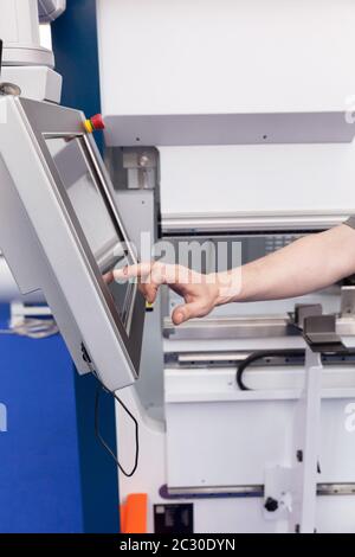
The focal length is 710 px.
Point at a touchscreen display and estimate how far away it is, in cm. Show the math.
Pixel: (92, 215)
Endpoints: (62, 136), (126, 326)
Apparent size = √((126 - 62)² + (326 - 136)²) = 200 px
Real size ≈ 32.0 cm
Depth = focal length × real size / apparent size = 710 × 32.0 / 200 = 113.6 cm
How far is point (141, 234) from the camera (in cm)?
168.6
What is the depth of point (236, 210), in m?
1.59
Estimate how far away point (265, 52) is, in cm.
144.3
